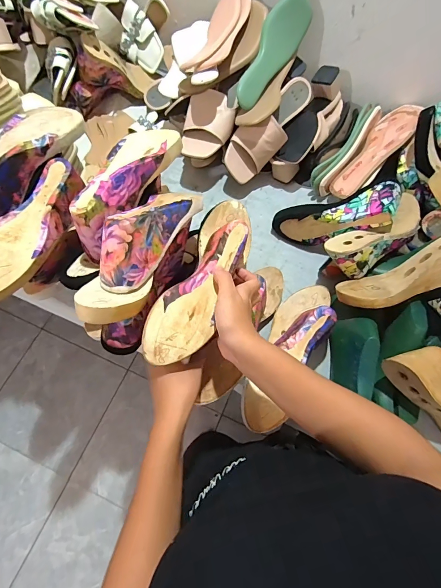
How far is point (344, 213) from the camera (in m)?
0.59
